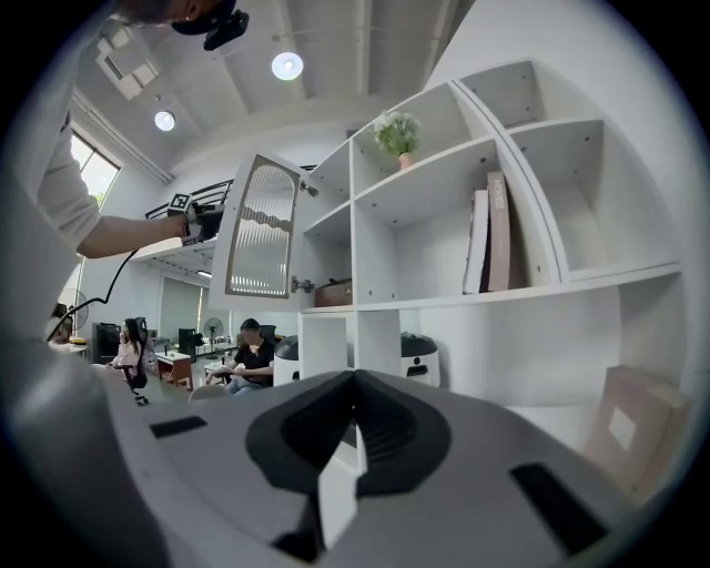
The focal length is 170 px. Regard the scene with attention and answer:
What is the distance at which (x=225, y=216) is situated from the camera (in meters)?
0.427

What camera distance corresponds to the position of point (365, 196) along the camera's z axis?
1.450 ft

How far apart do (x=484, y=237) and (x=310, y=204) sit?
0.660 meters

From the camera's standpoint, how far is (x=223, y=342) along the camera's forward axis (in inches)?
188.16

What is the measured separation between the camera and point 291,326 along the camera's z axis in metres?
5.784

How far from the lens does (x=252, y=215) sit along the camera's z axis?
1.617ft

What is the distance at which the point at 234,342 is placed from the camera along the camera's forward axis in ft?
16.743

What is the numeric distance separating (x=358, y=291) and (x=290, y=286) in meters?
0.284

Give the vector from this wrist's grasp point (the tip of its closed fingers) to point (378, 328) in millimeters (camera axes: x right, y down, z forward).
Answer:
(71, 65, 354)

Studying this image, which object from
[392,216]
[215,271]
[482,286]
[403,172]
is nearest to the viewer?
[482,286]

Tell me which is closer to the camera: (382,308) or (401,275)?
(382,308)

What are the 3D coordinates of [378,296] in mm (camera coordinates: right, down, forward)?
(67, 28, 486)

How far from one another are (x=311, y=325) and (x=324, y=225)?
1.225 ft

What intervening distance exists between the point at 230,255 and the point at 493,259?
672 millimetres

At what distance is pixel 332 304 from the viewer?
1.733 ft

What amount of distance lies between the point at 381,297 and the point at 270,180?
0.611 m

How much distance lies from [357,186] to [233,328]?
6.811m

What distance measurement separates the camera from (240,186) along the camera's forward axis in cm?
46.0

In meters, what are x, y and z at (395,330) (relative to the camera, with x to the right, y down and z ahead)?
(0.130, 0.141, 0.532)

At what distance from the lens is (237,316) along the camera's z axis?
5.452 metres

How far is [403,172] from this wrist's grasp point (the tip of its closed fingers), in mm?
430

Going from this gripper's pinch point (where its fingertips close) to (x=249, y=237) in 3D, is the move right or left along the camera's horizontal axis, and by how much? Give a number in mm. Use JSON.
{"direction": "left", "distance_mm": 343}

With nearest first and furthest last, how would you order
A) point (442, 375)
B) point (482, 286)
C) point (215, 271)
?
point (482, 286) → point (215, 271) → point (442, 375)

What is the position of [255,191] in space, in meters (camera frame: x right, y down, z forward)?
(-0.363, -0.347, 0.503)

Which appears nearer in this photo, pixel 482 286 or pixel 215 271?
pixel 482 286

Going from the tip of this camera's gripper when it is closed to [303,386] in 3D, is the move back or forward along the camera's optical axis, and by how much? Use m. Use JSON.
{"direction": "back", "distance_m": 0.025}
